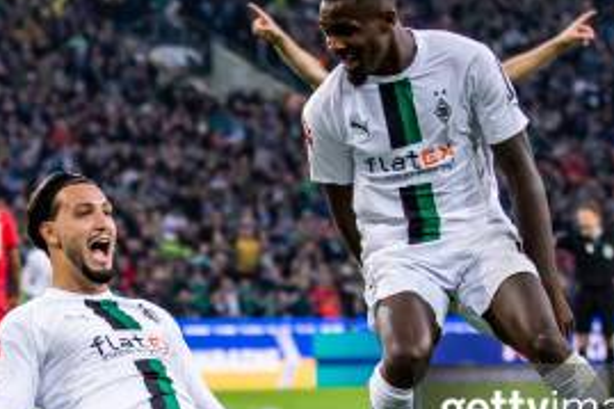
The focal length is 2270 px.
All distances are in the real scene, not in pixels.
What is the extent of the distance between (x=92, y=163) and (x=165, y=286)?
3787 millimetres

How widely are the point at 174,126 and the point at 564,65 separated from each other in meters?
8.86

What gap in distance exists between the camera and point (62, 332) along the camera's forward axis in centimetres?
796

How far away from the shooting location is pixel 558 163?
40.1 m

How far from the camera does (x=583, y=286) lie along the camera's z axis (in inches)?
1043

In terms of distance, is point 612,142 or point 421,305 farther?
point 612,142

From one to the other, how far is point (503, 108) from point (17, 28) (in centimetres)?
3041

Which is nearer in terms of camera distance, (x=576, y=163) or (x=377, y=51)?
(x=377, y=51)

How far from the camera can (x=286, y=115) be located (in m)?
39.7

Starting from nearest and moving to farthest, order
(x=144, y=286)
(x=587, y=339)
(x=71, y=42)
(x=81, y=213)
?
(x=81, y=213) < (x=587, y=339) < (x=144, y=286) < (x=71, y=42)

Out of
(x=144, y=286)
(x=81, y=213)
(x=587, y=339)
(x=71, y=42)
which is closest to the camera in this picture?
(x=81, y=213)

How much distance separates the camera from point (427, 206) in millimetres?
8766

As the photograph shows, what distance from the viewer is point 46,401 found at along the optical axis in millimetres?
8029

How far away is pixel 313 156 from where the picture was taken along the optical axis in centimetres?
897

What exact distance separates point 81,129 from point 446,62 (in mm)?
28288

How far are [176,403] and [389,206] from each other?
133cm

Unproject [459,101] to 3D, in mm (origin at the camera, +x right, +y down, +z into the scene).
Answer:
(585, -393, 8702)

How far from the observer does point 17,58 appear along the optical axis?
37869 mm

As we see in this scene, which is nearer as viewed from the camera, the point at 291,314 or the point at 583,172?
the point at 291,314

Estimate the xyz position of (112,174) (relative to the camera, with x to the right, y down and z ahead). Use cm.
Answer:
(-308, -47, 3601)

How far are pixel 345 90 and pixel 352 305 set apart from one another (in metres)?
26.0

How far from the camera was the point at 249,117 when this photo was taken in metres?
39.1

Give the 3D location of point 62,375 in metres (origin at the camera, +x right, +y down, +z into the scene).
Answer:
(-0.86, 0.61, 8.00)
